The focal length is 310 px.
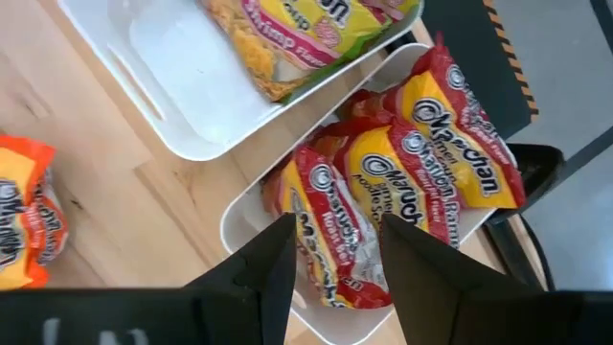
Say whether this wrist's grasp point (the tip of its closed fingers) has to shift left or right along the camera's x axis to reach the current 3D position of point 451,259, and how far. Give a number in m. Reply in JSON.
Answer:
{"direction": "right", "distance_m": 0.022}

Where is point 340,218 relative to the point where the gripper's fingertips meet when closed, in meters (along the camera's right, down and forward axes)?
(0.008, 0.007, 0.076)

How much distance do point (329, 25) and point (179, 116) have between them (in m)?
0.14

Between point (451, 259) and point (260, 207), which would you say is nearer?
point (451, 259)

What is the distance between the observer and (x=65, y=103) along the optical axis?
0.805 feet

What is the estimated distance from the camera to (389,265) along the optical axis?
0.09 m

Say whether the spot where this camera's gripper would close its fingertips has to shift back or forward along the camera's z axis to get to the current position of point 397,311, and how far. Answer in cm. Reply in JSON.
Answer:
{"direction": "back", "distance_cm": 2.1}

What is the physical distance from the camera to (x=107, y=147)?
0.836 ft

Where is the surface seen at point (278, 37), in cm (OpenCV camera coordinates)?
(-2.1, -9.2, 20.5)

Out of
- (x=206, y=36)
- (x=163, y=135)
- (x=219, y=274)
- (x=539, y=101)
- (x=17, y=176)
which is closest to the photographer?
(x=219, y=274)

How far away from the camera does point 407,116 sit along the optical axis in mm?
208

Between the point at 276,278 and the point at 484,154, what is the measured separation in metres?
0.19

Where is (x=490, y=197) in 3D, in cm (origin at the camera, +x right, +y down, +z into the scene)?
(13.0, 1.6, 22.1)

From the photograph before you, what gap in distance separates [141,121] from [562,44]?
1565 mm

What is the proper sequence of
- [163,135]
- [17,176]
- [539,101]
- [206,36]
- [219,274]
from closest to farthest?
1. [219,274]
2. [163,135]
3. [17,176]
4. [206,36]
5. [539,101]

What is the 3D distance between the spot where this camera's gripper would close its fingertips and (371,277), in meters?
0.11

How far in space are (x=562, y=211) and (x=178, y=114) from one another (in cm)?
157.7

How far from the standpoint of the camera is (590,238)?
4.344 feet

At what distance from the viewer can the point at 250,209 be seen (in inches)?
11.00

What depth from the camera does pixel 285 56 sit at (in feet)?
0.70

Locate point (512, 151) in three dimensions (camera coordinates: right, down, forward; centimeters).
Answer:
(21.6, -2.5, 32.6)

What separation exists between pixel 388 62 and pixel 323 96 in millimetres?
75

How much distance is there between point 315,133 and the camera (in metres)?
0.27

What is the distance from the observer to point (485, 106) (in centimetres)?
117.1

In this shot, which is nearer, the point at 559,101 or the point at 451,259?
the point at 451,259

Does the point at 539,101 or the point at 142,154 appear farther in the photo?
the point at 539,101

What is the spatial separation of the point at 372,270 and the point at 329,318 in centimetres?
6.7
